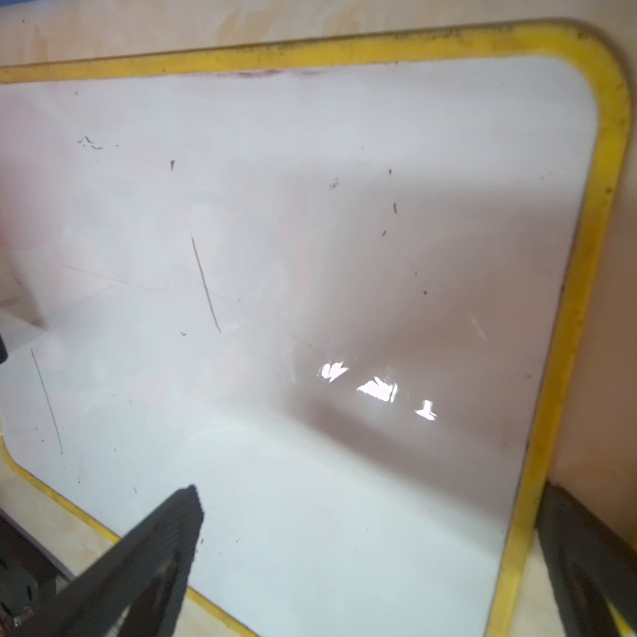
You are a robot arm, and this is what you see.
The lateral shift required before the jaws line up with the yellow strip at x=566, y=43 is 4.5 cm to the right.
The lateral shift required before the jaws line up with the yellow-rimmed whiteboard at x=286, y=237 is 2.6 cm to the left.
In the gripper's forward direction, the gap from the tips to the yellow strip at x=566, y=43 measures 3.4 cm.
Counting only the direction the gripper points, the yellow-rimmed whiteboard at x=286, y=237 is ahead of the jaw tips by 5.3 cm.
